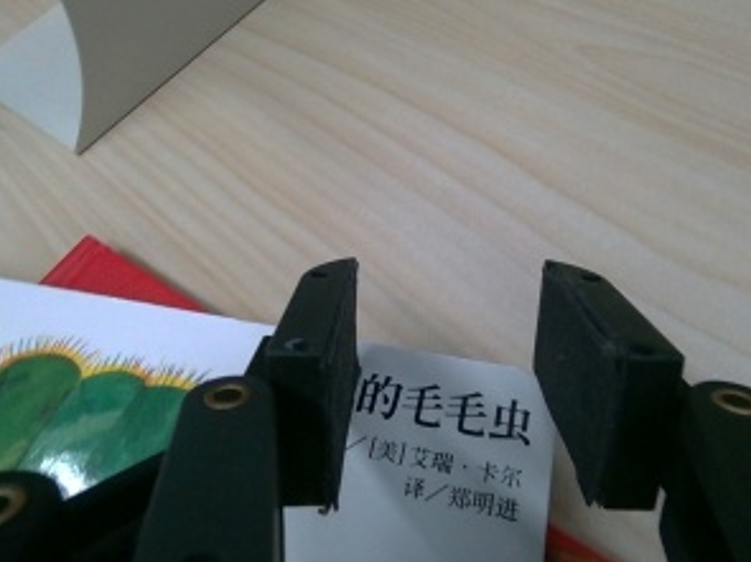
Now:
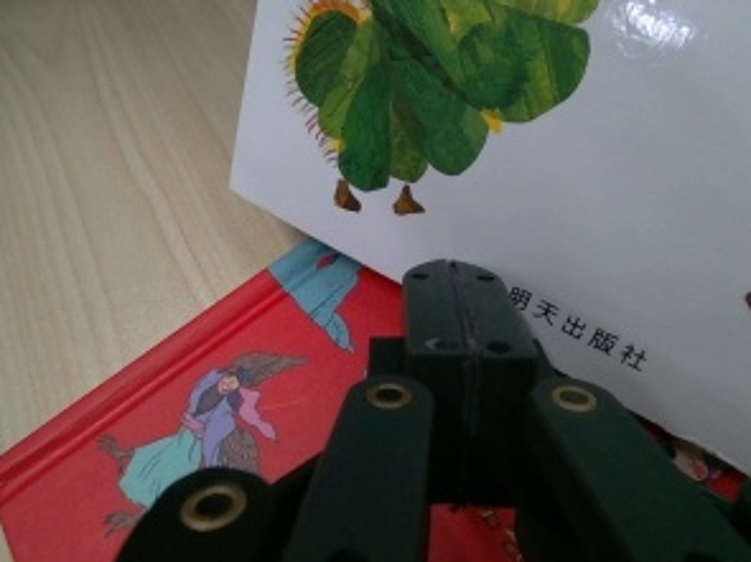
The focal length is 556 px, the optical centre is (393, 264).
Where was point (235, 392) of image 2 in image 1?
out of view
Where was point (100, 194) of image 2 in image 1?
out of view
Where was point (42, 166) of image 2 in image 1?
out of view
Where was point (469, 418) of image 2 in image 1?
moved
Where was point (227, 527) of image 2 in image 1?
on the gripper
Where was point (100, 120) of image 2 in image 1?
out of view
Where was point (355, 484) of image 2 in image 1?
on the gripper
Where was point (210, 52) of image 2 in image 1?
out of view
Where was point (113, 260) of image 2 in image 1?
out of view
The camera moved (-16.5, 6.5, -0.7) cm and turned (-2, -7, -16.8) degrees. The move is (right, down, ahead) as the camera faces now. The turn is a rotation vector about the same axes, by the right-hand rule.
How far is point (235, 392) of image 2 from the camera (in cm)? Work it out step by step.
Match in image 1: out of view, so can't triangulate
Depth by eye ≈ 11.3 cm
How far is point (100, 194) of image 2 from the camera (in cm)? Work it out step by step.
Match in image 1: out of view, so can't triangulate
Depth by eye ≈ 16.1 cm
